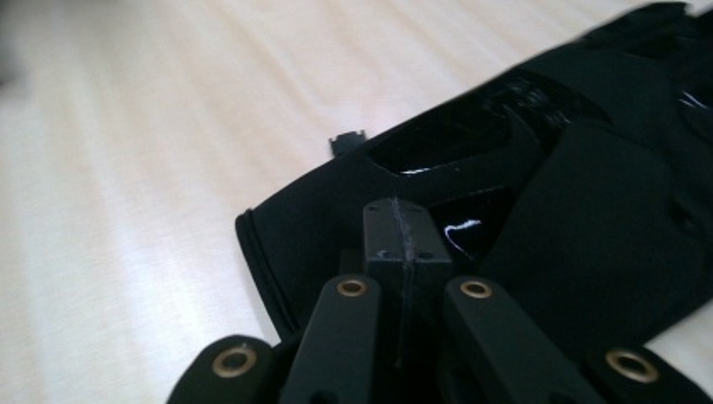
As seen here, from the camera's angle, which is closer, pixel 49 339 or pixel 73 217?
pixel 49 339

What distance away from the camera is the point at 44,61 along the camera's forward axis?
0.597 feet

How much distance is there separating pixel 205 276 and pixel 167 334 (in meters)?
0.021

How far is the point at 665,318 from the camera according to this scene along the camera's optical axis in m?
0.087

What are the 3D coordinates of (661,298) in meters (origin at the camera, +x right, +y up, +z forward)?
(0.075, -0.024, 0.089)

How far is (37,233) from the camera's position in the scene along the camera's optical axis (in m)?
0.137

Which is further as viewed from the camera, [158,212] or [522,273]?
[158,212]

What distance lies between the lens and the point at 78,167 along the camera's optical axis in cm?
14.9

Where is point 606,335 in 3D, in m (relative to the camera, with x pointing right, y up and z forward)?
(0.061, -0.033, 0.088)

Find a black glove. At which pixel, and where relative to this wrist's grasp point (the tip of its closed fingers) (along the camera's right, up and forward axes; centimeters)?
(591, 221), offset (5.7, 0.1, -1.0)

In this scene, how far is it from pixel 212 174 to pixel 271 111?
36mm

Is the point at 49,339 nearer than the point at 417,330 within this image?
No

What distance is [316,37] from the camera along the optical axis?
17.0 centimetres

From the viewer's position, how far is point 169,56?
17.4 centimetres

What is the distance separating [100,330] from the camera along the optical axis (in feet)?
0.388

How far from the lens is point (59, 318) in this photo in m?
0.121

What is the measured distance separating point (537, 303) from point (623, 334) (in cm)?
2.0
